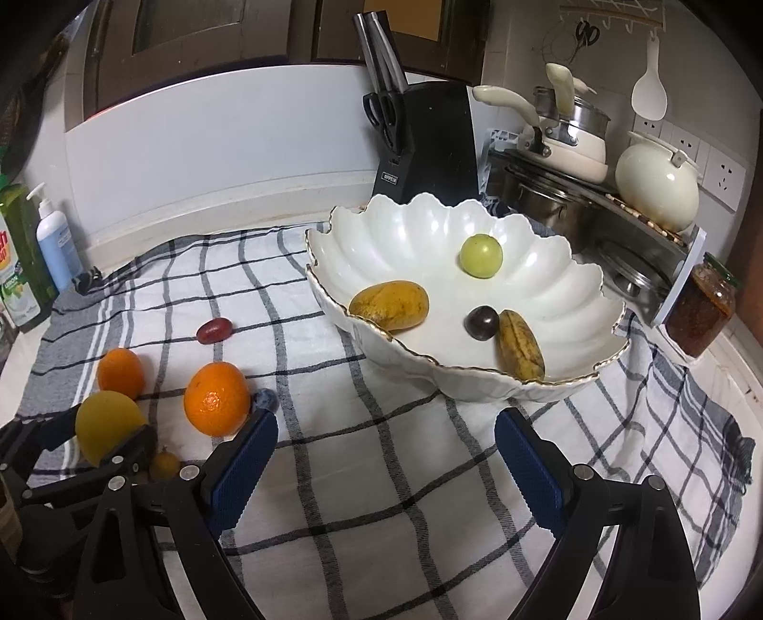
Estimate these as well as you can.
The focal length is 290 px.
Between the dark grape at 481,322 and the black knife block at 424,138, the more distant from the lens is the black knife block.
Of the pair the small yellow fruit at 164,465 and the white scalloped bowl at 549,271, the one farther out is the white scalloped bowl.
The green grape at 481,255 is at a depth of 29.6cm.
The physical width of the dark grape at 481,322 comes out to 3.0cm.
